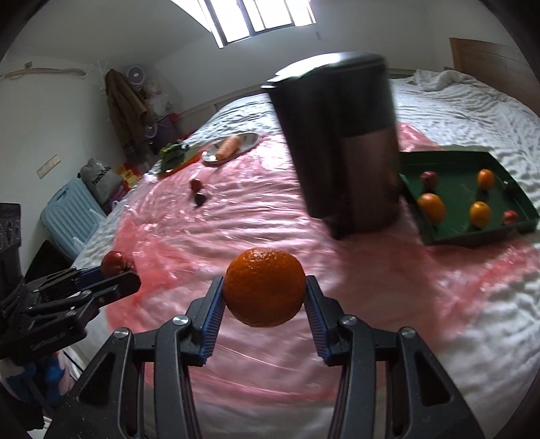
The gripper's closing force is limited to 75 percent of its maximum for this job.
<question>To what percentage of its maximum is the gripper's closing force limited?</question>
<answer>The closing force is limited to 75 percent of its maximum.</answer>
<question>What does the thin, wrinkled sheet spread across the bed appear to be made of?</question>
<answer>It appears to be made of thin plastic film.</answer>
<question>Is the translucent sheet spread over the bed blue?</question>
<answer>No, it is pink.</answer>
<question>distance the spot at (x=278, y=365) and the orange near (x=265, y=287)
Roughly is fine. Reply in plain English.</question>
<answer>Estimated: 11cm.</answer>
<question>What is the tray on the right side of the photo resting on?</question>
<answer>The tray is resting on the bed.</answer>
